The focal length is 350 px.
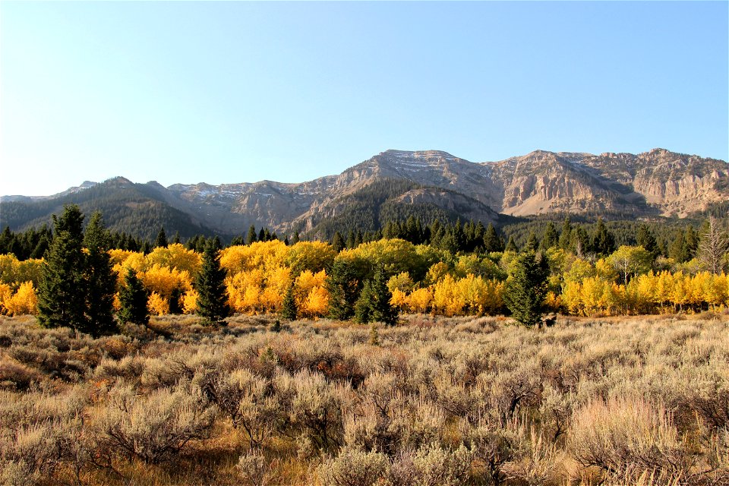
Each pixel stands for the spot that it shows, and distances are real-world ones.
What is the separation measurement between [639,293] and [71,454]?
218ft

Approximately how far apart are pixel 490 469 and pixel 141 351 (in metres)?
16.3

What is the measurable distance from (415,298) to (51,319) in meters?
40.7

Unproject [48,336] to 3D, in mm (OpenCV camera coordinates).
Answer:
(-15232, 4527, 16922)

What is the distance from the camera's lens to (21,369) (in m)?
11.4

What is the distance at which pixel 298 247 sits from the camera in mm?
65000

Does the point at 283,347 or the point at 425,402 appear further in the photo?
the point at 283,347

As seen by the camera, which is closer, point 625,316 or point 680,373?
point 680,373

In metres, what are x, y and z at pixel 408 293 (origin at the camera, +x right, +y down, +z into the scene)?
(7.26, 8.25, 57.25)

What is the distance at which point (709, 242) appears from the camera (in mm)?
66375

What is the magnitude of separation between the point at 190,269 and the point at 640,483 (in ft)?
230

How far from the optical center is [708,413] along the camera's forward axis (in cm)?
637

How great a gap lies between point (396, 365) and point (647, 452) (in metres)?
6.75

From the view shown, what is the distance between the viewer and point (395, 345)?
1647cm

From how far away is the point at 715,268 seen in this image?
62781mm

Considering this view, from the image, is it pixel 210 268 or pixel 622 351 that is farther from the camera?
pixel 210 268

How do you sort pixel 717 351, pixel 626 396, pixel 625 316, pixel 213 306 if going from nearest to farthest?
pixel 626 396 < pixel 717 351 < pixel 213 306 < pixel 625 316

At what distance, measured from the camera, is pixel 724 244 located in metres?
68.6

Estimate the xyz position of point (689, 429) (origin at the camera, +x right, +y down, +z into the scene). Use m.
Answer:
(6.08, 3.49, 6.55)

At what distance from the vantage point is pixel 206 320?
108 ft

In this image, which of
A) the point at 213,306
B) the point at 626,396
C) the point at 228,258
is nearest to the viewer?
the point at 626,396

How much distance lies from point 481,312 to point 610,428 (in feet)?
160

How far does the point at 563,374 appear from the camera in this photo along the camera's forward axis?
9336 mm
